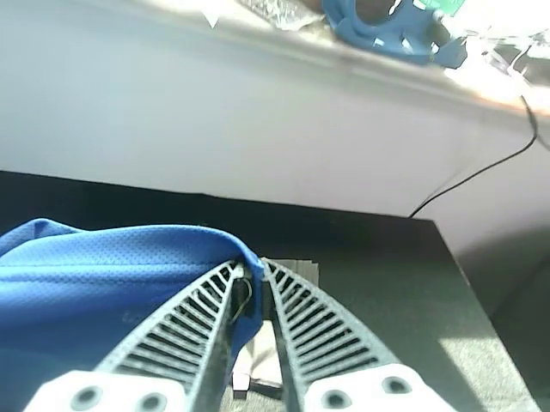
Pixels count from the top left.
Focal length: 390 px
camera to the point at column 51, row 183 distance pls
~48.9 cm.
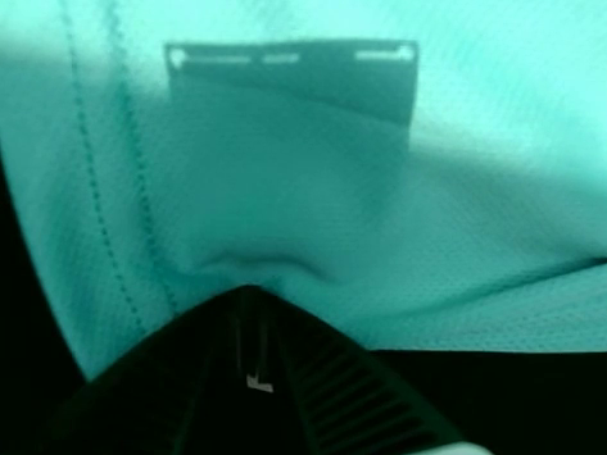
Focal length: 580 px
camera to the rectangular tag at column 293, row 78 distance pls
~10.7 cm.
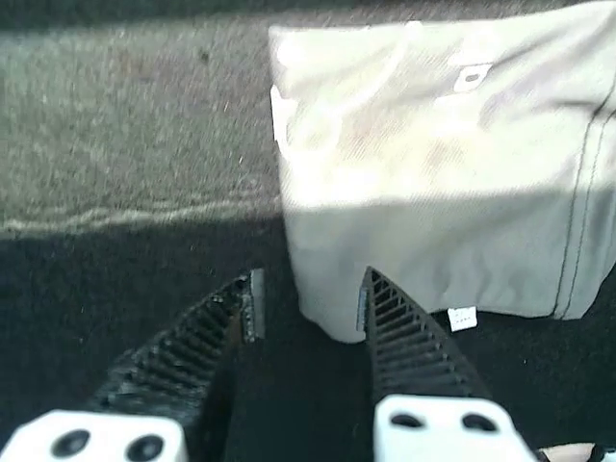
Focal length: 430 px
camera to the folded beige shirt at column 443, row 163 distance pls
~22.6 cm.
